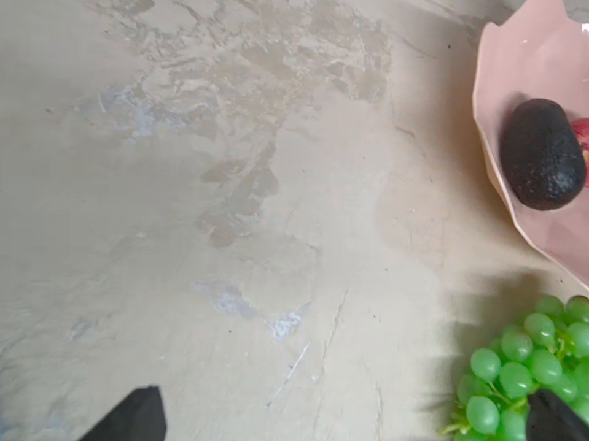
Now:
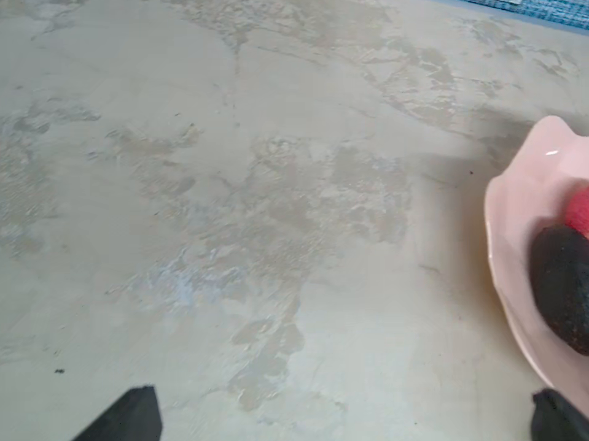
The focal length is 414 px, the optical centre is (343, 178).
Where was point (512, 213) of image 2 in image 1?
[495, 82]
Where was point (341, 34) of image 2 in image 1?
out of view
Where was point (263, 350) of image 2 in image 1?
[235, 190]
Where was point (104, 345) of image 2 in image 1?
[48, 167]
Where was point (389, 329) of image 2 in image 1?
[365, 183]
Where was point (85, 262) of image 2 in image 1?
[17, 72]
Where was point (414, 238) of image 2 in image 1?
[392, 101]
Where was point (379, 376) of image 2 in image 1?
[354, 226]
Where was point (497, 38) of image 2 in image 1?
out of view
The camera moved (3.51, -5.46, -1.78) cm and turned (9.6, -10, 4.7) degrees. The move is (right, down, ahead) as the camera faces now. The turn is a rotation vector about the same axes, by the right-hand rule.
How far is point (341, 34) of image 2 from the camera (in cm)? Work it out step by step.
Match in image 1: out of view, so can't triangulate
Depth by eye: about 43.9 cm
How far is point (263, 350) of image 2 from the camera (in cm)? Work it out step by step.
Match in image 1: (235, 190)
Lens distortion: small, but non-square pixels can throw off triangulation
Depth by eye: about 28.2 cm
